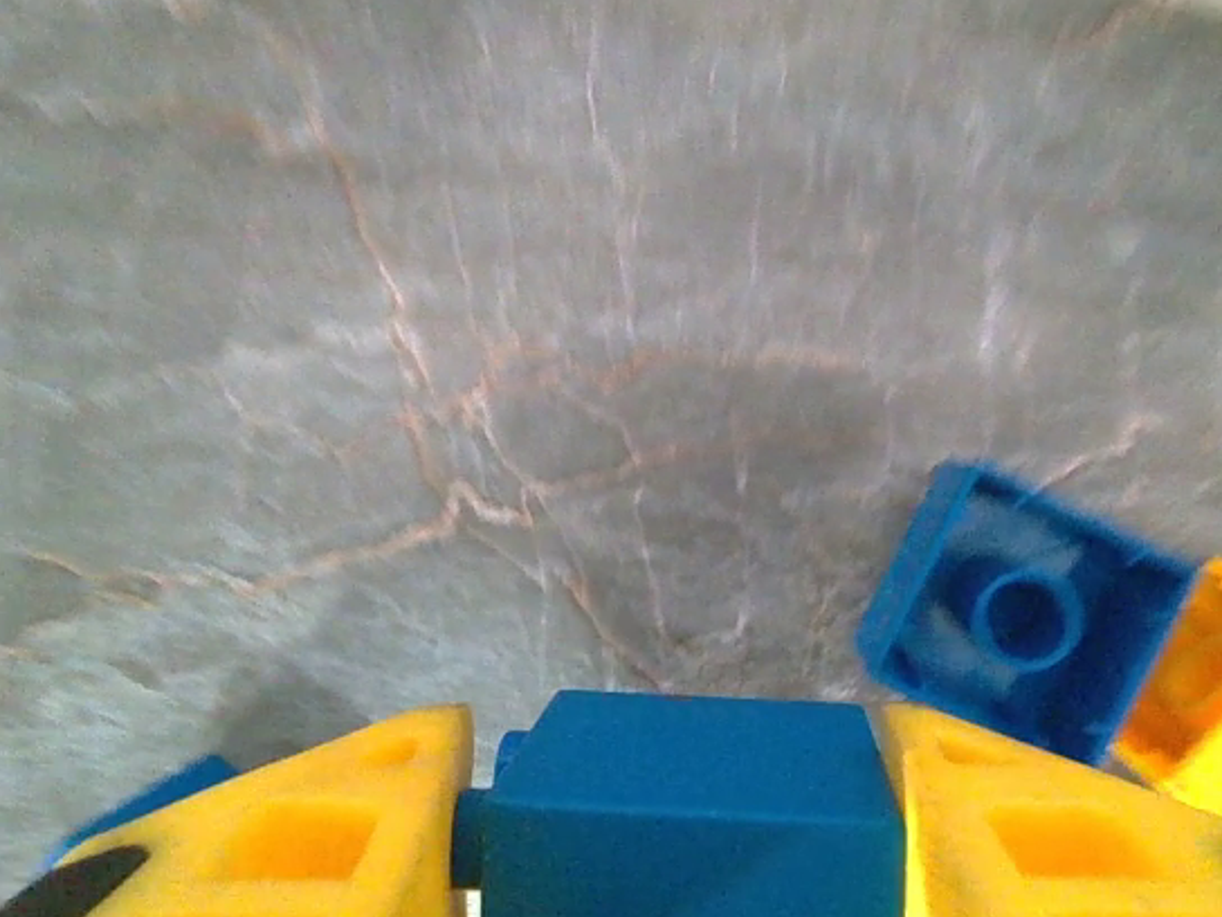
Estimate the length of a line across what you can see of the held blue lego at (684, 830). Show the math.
Actual span ≈ 3.6 cm
Edges: (481, 830), (901, 830)
Span in the image = 901 - 481 = 420 px
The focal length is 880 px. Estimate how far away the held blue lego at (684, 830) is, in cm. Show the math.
Depth = focal length × actual span / span in the image = 880 × 3.6 / 420 = 7.5 cm
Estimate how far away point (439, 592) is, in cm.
14.2
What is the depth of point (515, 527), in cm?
14.1
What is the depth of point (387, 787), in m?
0.073
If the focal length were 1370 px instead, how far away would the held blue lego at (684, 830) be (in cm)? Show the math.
Depth = focal length × actual span / span in the image = 1370 × 3.6 / 420 = 11.7 cm
